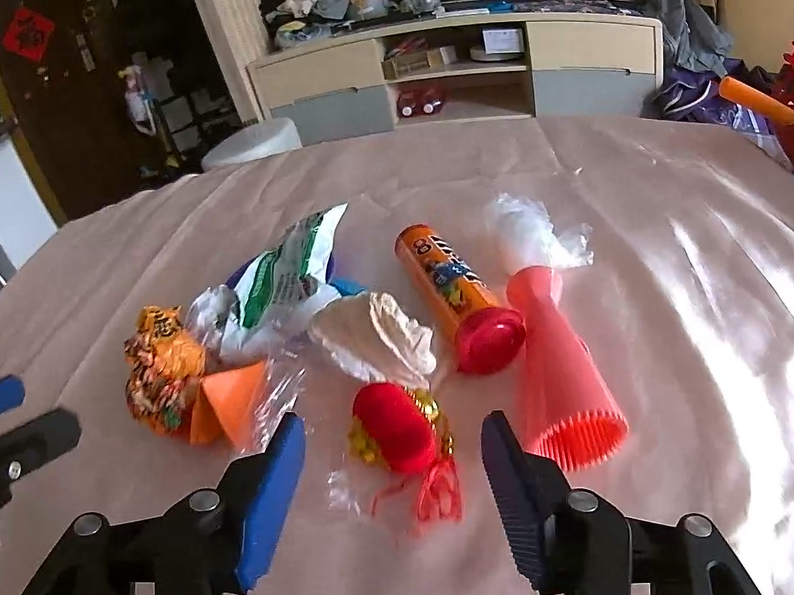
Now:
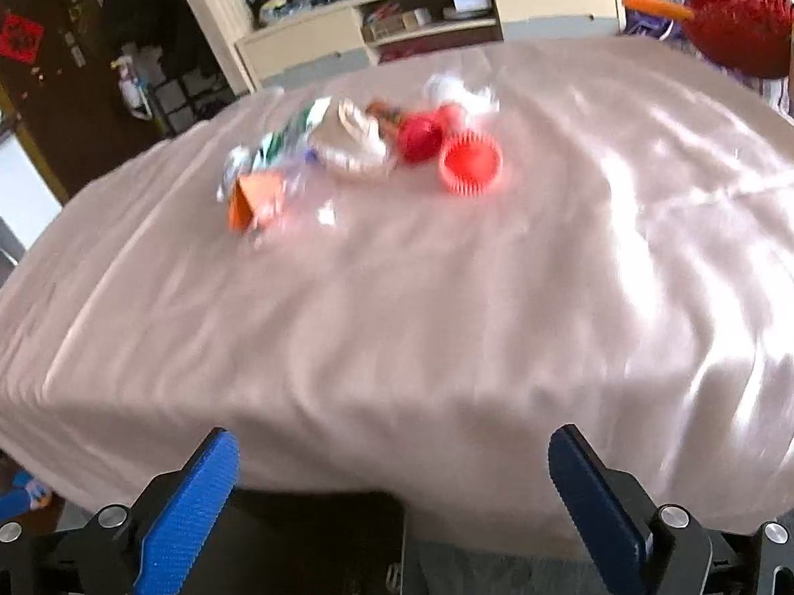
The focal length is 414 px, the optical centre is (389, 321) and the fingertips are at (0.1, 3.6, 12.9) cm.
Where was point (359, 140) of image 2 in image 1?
[398, 353]
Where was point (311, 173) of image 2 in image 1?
[312, 376]
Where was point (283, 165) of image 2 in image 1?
[269, 349]
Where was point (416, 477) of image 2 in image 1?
out of view
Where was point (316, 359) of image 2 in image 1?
out of view
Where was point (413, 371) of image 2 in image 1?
out of view
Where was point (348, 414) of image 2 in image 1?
out of view
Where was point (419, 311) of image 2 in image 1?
out of view
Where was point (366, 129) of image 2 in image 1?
[412, 341]
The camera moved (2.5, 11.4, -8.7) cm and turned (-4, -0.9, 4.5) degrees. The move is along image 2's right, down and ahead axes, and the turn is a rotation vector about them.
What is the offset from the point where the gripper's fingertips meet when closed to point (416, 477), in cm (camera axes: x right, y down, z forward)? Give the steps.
In image 1: out of view, so can't triangulate
Estimated depth ~ 18.0 cm
Right of the camera ~ 1.3 cm
Down from the camera ~ 7.2 cm
From the fingertips = (right, down, depth) - fingertips = (1.3, 7.2, 18.0) - (0.1, 3.6, 12.9) = (1.2, 3.6, 5.1) cm
Between the fingers? no
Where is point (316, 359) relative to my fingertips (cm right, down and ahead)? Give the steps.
In image 1: out of view, so can't triangulate
Estimated depth ~ 17.8 cm
Right of the camera = (x - centre x) * depth / focal length = (316 - 389) * 17.8 / 414 = -3.1 cm
Down from the camera = (y - centre y) * depth / focal length = (359 - 321) * 17.8 / 414 = 1.6 cm
From the fingertips = (right, down, depth) - fingertips = (-3.1, 1.6, 17.8) - (0.1, 3.6, 12.9) = (-3.2, -2.0, 4.9) cm
Between the fingers? no
